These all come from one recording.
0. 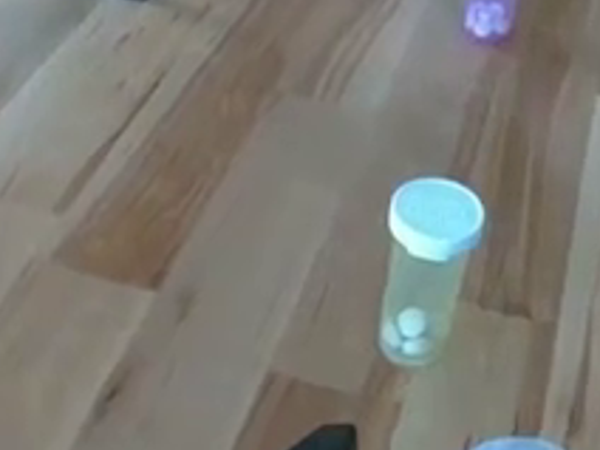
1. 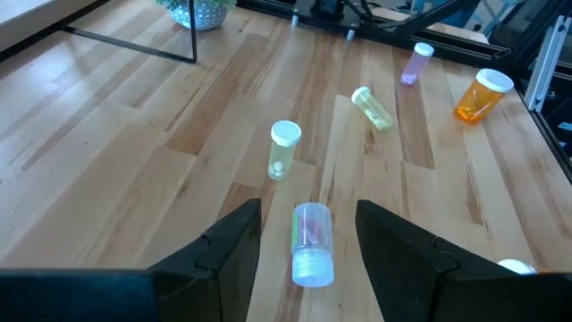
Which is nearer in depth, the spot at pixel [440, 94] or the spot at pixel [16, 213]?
spot at pixel [16, 213]
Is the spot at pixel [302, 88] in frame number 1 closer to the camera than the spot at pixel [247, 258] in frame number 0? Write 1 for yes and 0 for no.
0
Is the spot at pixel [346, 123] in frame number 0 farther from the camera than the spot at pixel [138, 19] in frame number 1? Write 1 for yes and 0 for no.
0
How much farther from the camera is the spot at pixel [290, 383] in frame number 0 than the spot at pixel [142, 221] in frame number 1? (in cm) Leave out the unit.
4.0
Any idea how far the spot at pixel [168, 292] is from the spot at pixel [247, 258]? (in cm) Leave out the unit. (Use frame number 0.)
3.0
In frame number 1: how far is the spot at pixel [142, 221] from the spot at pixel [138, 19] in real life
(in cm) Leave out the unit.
37.8
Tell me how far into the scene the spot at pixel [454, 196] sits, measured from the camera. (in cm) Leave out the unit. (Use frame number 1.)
32.4
